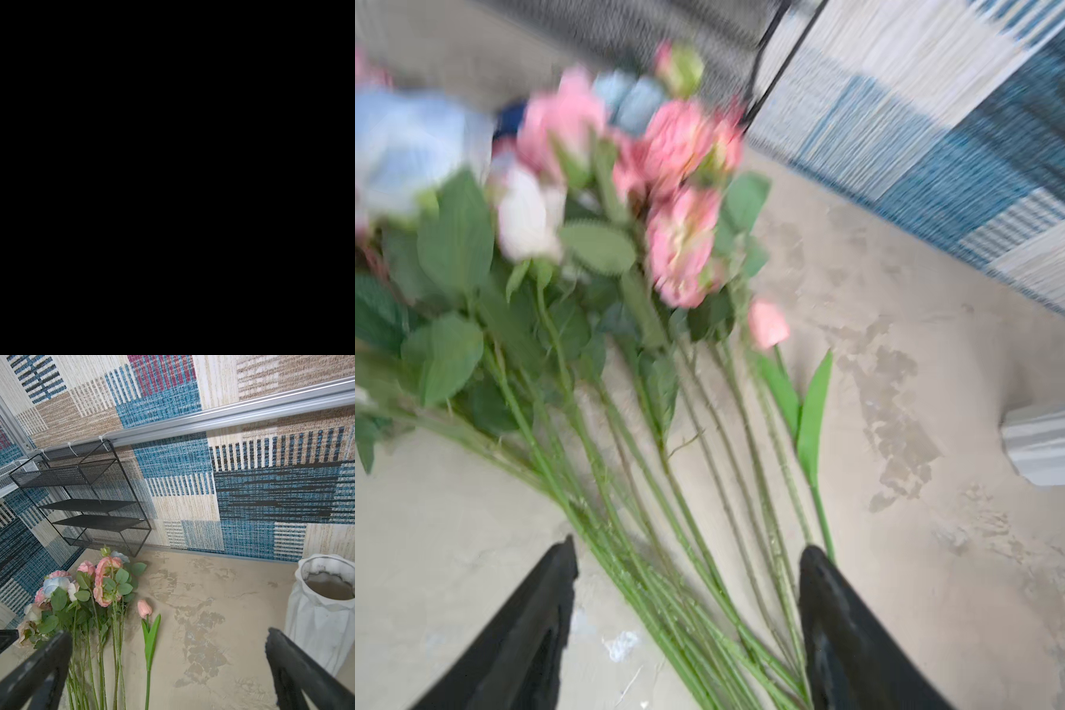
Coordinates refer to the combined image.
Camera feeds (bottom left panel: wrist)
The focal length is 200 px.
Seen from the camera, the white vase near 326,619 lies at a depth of 23 centimetres.
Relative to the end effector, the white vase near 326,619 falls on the right.
